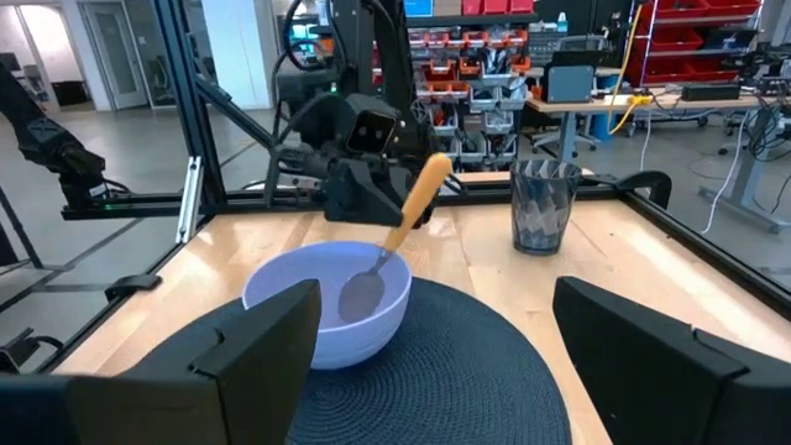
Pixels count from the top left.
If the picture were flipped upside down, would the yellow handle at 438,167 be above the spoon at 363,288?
No
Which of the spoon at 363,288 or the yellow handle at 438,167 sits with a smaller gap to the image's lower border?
The spoon
